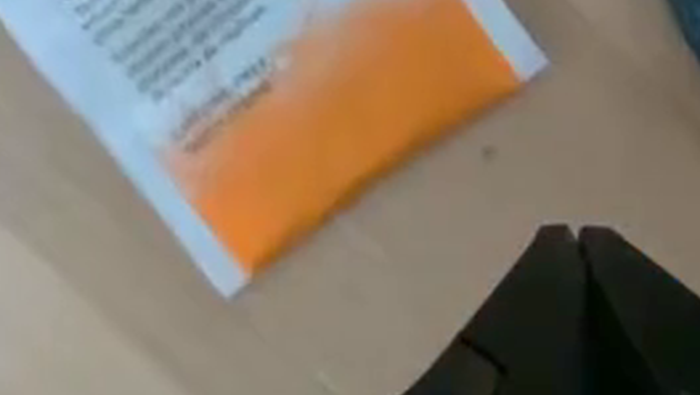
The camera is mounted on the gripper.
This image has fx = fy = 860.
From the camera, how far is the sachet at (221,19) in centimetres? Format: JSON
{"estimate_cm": 14.0}
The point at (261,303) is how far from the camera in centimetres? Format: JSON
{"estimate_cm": 15.0}
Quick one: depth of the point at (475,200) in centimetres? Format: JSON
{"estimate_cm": 13.2}
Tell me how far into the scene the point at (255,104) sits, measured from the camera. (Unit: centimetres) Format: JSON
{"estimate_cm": 14.1}
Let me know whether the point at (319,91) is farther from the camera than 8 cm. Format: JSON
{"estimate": true}
